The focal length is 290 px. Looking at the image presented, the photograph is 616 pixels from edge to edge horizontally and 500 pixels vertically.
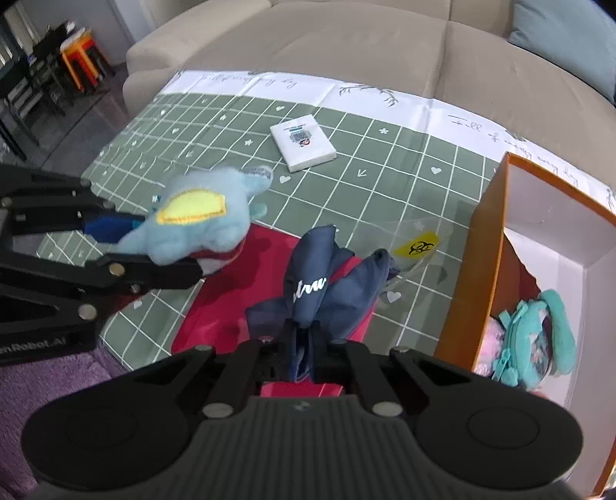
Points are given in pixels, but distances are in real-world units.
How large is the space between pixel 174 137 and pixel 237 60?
12.02 inches

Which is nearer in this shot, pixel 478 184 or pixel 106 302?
pixel 106 302

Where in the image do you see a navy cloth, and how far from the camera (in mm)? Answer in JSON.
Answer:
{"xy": [323, 285], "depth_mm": 137}

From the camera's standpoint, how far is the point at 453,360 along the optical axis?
0.194 metres

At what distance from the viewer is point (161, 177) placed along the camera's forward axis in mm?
422

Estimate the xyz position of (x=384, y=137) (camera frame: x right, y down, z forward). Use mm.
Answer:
(120, -183, 393)

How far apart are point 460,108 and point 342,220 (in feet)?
1.130

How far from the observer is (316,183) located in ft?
1.211

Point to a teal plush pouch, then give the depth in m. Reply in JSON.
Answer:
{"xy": [539, 339], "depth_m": 0.212}

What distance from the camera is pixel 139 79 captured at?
72.7cm

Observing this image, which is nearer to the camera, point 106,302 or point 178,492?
point 178,492

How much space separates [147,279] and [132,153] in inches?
19.82

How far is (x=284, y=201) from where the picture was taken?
364 millimetres

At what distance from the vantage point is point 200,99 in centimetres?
51.7

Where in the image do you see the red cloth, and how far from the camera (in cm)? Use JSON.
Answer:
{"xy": [231, 300], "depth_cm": 18.9}

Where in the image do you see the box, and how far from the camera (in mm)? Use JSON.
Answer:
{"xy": [469, 285], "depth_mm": 233}

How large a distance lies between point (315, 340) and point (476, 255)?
0.704 ft

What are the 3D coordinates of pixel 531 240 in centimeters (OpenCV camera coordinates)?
(29.3, -2.4, 28.6)

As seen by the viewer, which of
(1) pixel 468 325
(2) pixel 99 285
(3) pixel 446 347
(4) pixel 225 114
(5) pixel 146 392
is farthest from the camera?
(4) pixel 225 114

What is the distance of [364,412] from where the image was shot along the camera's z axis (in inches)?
2.18

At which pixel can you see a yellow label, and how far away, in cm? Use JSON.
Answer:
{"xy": [417, 246], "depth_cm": 31.2}

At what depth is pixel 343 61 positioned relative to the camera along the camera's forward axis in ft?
1.686
